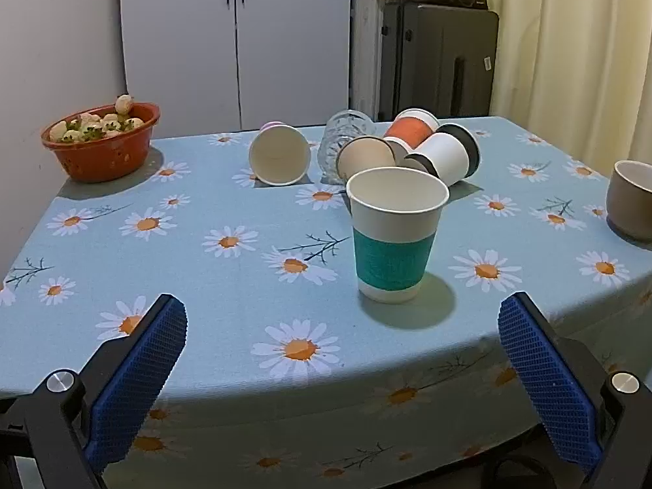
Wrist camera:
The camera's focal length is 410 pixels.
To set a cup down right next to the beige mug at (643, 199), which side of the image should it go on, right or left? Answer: right
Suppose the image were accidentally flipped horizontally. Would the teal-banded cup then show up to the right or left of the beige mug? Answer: right
